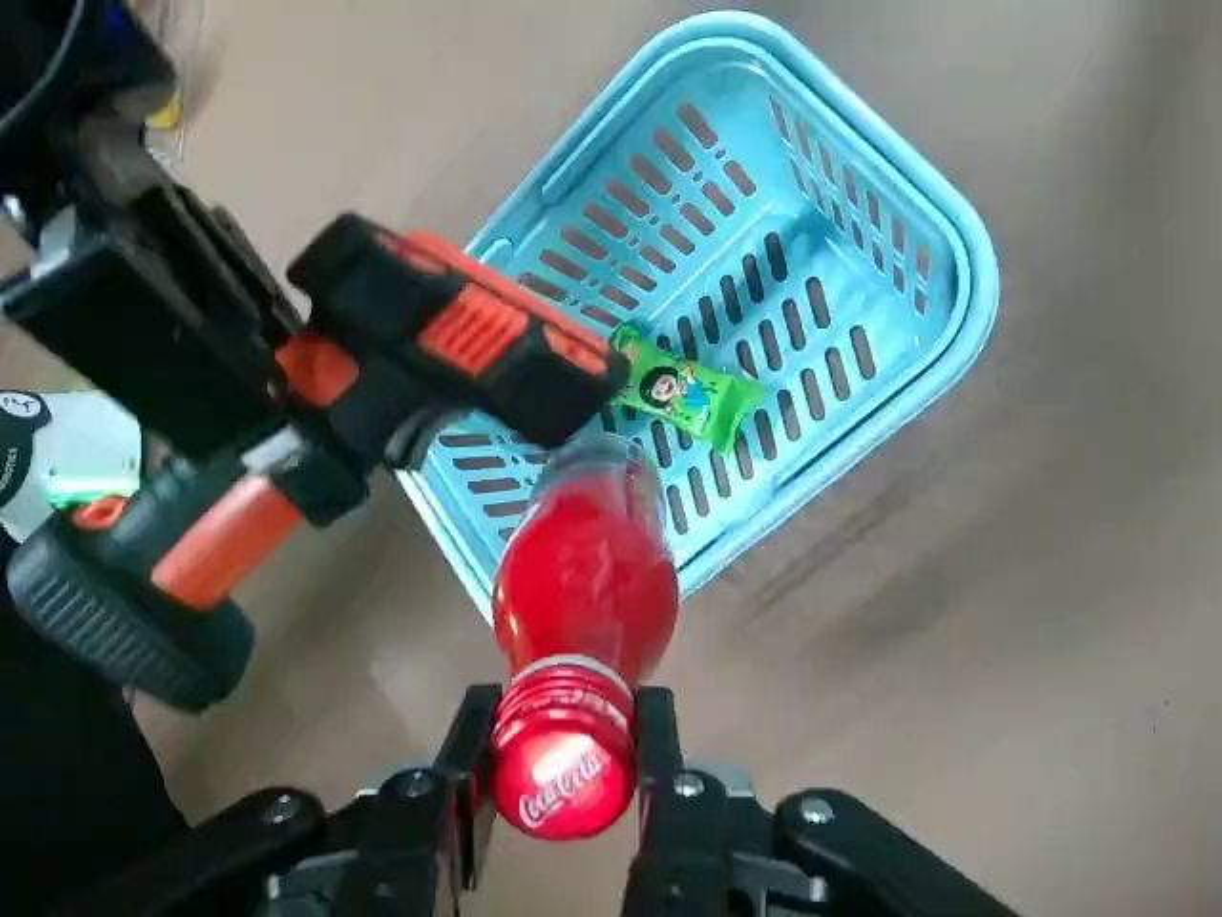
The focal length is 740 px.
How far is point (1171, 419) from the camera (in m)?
0.43
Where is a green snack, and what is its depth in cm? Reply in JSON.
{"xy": [707, 402], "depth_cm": 51.2}
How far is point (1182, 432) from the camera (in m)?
0.43
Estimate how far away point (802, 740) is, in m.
0.52
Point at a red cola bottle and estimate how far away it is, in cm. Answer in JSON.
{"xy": [587, 583], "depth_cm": 17.3}
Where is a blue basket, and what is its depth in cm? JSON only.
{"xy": [728, 205], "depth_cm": 51.1}
